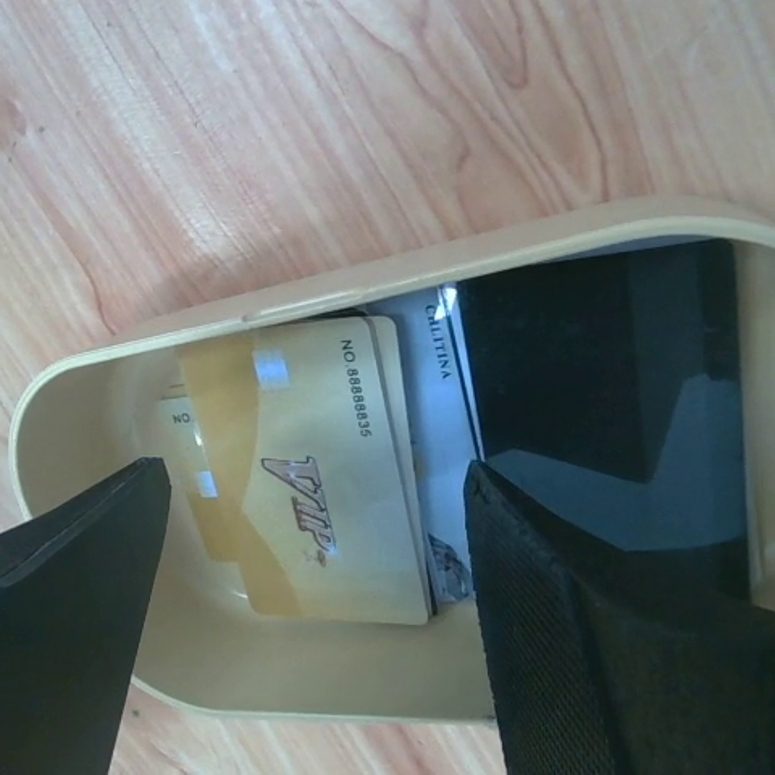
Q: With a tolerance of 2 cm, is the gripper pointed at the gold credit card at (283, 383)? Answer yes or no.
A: Yes
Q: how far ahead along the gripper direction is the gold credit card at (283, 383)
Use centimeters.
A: Still 3.0 cm.
